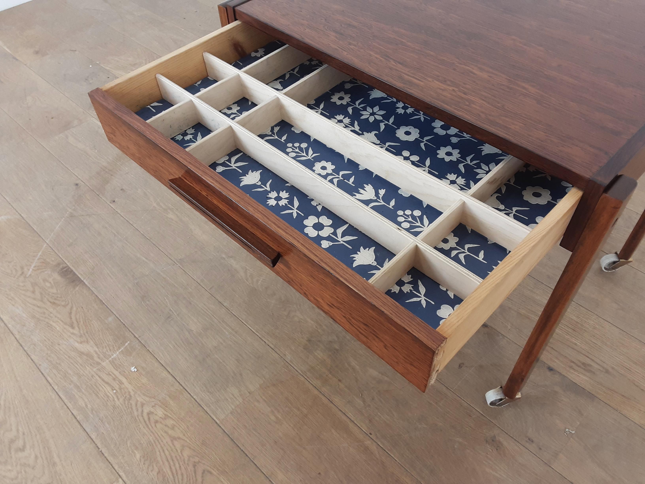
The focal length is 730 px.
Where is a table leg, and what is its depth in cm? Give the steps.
Location: (566, 288)
Opposite edges: (500, 406), (627, 177)
Size in the image = √((627 - 500)² + (406 - 177)²) = 262 px
Actual size ≈ 38.0 cm
Depth = focal length × actual size / size in the image = 730 × 38.0 / 262 = 105.9 cm
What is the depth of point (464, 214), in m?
1.094
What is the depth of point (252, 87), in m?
1.287
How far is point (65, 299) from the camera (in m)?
1.530
